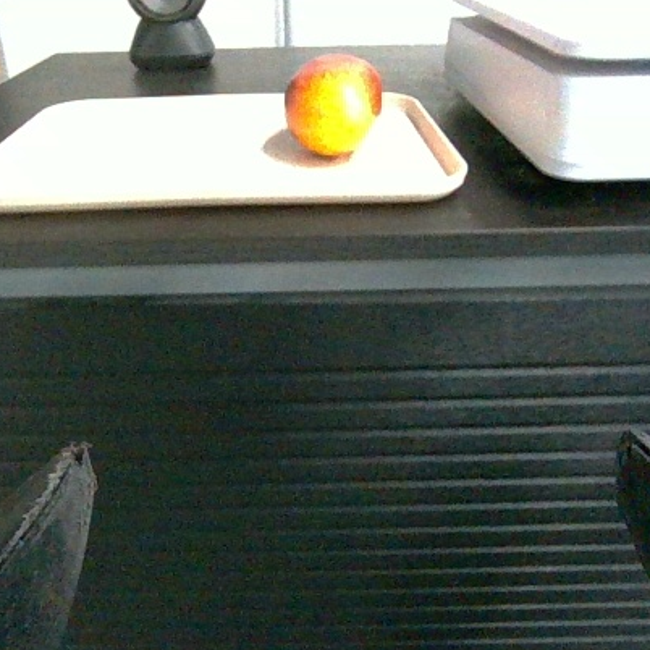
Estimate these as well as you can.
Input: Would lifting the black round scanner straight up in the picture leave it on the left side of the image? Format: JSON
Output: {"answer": "yes"}
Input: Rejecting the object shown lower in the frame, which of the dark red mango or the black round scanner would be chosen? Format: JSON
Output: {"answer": "the black round scanner"}
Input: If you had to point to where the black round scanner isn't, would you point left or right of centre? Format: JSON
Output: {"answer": "right"}
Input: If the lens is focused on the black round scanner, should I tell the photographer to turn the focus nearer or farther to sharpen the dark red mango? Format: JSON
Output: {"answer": "nearer"}
